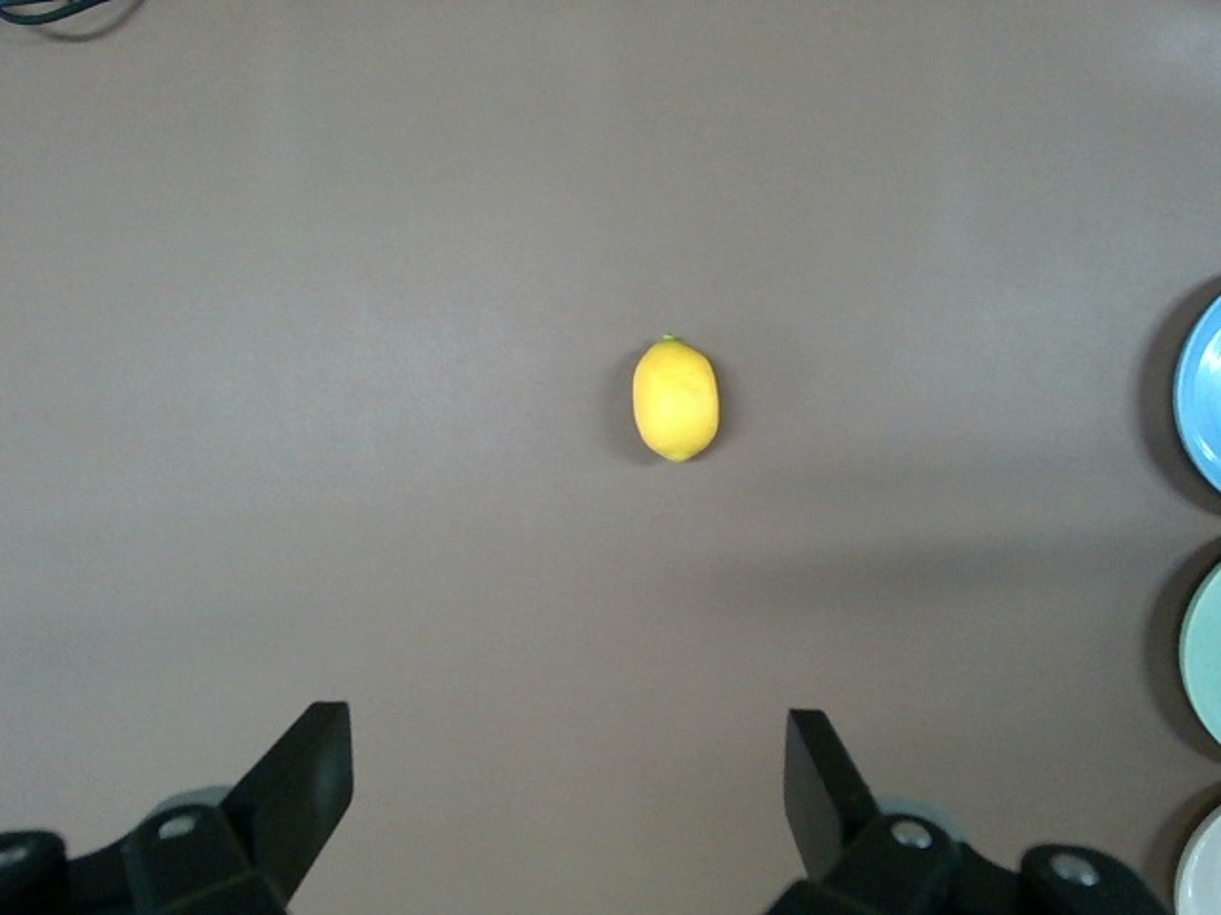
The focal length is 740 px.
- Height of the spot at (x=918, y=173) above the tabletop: 0.0cm
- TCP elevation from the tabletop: 41.4cm
